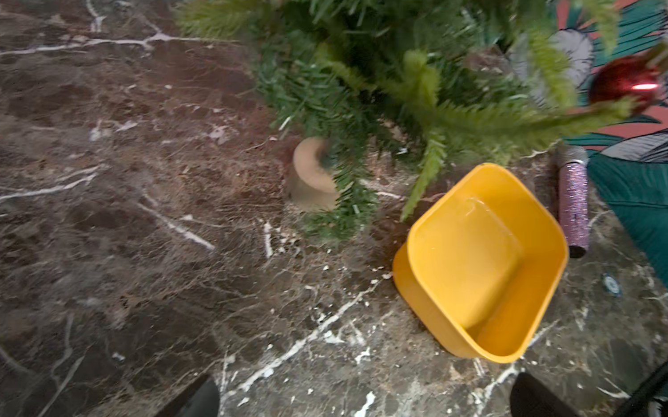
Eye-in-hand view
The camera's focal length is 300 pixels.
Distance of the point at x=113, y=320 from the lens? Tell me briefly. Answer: The estimated depth of the point at x=113, y=320 from the camera is 10.4in.
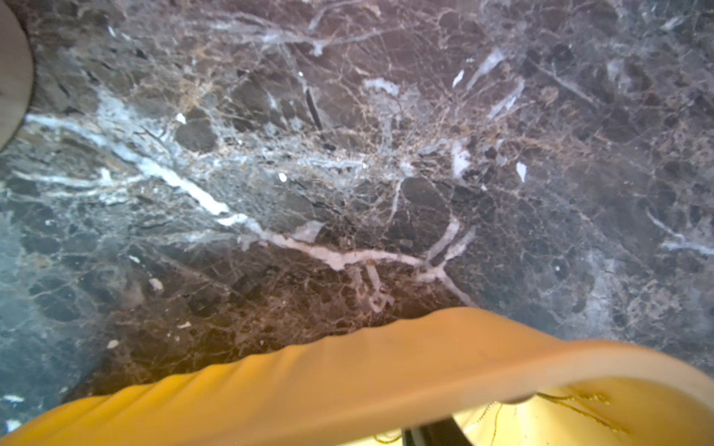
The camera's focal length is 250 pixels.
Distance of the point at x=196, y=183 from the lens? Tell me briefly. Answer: The estimated depth of the point at x=196, y=183 from the camera is 4.0in.
